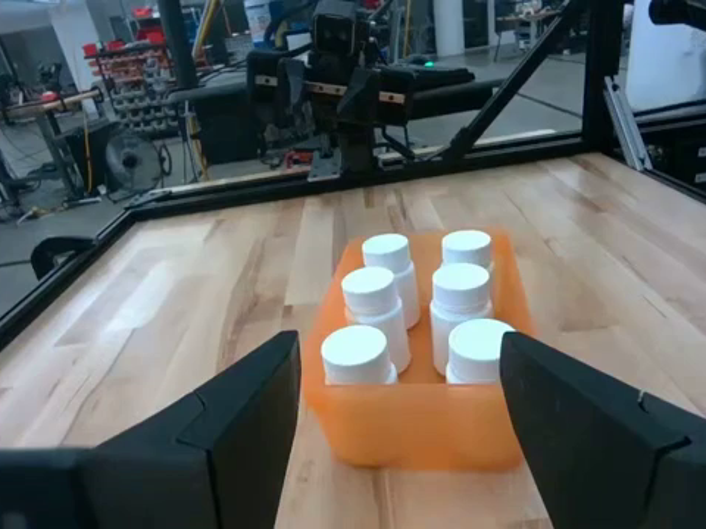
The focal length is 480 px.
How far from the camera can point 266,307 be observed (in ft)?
1.444

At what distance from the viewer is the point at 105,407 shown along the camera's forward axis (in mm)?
355

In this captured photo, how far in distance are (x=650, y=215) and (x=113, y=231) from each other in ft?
2.213

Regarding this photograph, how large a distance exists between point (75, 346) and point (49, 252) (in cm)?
23.0

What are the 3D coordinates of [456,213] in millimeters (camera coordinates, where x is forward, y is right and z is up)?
(574, 125, 61)

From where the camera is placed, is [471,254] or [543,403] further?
[471,254]

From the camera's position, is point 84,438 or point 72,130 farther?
point 72,130

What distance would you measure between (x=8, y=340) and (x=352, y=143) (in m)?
0.475

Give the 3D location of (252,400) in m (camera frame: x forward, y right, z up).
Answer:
(0.072, -0.015, -0.021)

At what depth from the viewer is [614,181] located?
1.919 ft

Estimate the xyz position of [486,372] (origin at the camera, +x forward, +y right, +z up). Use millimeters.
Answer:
(237, 67, -54)

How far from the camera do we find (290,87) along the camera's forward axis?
0.518m

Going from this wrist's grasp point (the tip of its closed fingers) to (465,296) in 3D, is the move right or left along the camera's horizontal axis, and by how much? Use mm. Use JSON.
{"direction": "right", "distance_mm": 57}

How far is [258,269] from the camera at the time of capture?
51.6cm

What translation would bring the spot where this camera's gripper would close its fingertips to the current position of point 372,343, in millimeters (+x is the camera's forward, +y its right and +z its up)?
(149, -1, -23)

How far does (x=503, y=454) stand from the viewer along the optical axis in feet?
0.845

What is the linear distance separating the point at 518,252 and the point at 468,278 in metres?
0.188

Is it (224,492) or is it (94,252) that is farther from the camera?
(94,252)

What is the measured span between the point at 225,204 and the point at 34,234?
3019mm

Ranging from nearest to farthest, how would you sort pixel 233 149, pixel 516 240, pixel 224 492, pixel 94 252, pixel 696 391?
pixel 224 492
pixel 696 391
pixel 516 240
pixel 94 252
pixel 233 149

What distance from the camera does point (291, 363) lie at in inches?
3.66

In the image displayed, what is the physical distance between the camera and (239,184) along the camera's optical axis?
2.450 ft

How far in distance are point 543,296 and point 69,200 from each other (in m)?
3.743

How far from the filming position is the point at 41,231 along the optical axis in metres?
3.123

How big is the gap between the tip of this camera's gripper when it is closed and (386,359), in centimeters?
15.0

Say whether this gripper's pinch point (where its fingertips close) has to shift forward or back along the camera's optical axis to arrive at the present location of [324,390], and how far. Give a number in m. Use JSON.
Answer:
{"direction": "forward", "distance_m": 0.141}

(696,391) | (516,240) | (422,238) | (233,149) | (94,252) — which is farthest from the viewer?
(233,149)
